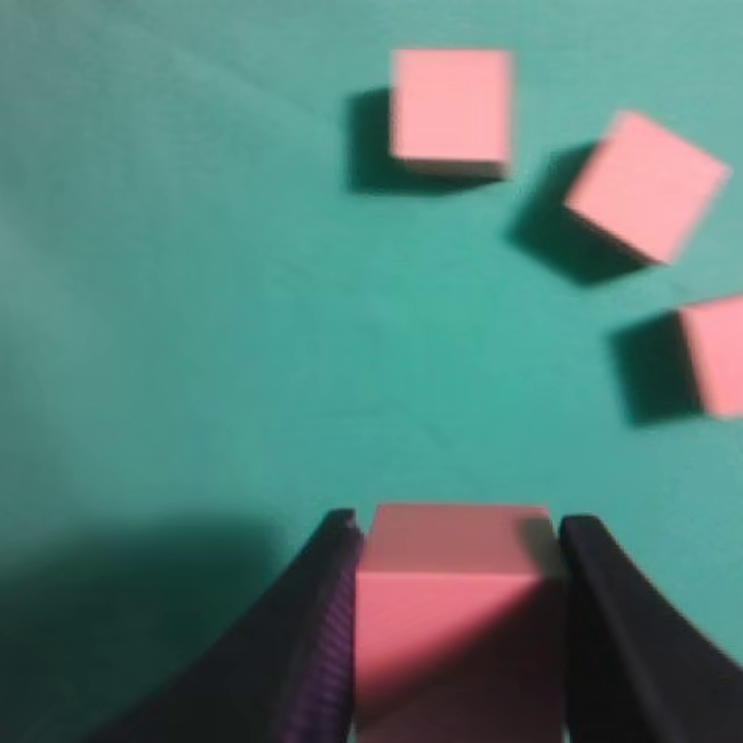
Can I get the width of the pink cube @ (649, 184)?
I'd say 0.03 metres.

